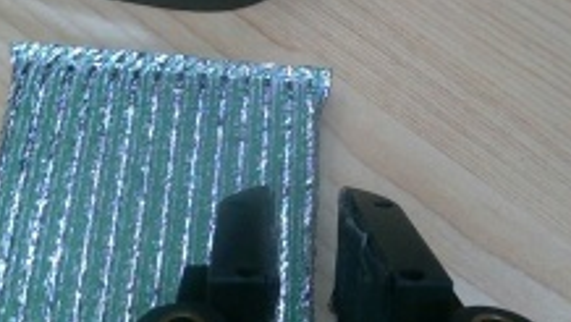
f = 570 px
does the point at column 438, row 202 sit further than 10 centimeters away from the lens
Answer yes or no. Yes
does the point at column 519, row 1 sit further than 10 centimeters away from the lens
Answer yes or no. Yes
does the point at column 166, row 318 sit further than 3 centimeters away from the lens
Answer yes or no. Yes
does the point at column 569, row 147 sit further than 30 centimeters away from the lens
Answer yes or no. No
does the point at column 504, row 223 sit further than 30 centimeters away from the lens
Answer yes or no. No
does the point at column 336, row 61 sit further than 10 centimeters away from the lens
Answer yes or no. Yes
